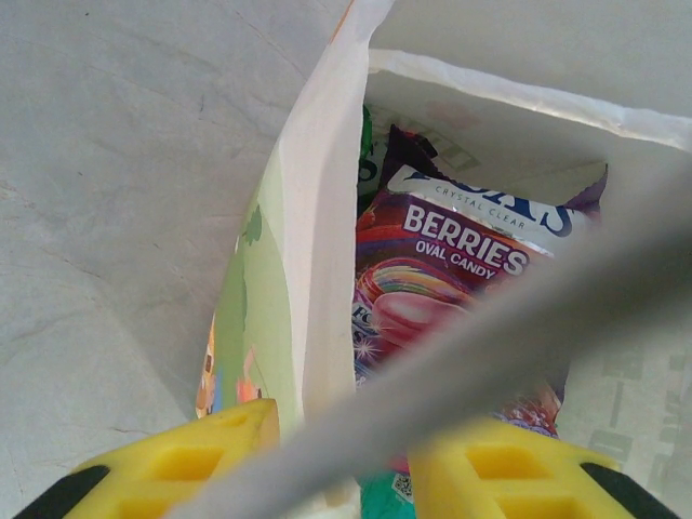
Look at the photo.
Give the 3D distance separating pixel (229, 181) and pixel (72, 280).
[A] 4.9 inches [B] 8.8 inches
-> A
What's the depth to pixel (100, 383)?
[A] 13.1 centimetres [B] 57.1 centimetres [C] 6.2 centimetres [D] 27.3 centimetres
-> D
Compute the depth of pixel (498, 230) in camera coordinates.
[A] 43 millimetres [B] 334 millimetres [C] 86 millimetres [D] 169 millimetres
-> D
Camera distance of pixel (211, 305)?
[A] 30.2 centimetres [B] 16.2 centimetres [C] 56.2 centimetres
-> A
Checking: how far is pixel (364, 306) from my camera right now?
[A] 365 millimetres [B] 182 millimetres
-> B
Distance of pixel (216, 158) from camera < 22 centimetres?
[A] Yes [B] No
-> B
